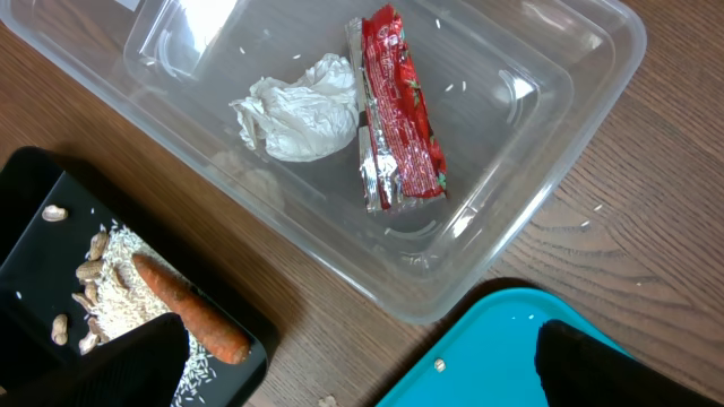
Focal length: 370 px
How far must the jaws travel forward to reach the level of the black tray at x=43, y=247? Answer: Around 0.211 metres
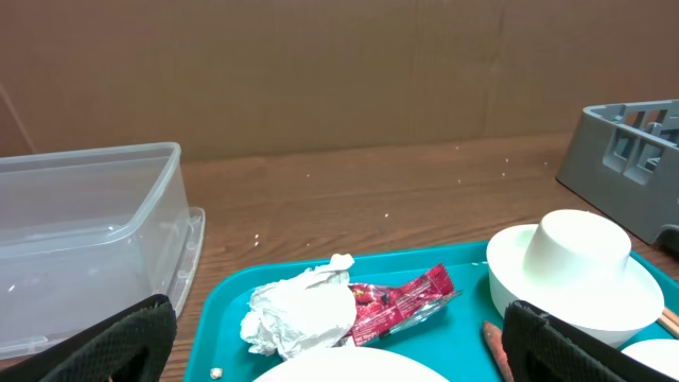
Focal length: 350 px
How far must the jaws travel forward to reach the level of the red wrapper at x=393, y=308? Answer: Around 0.139 metres
